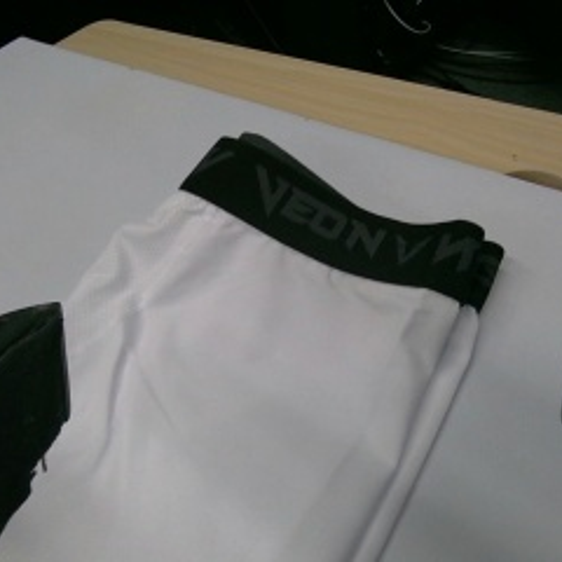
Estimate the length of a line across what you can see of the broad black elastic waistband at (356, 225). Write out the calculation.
Physical span ≈ 14.9 cm
Edge pixels: (199, 162), (490, 280)
Apparent span = sqrt((490 - 199)^2 + (280 - 162)^2) = 314 px
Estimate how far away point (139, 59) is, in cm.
52.1
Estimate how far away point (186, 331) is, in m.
0.243
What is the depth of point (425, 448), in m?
0.188
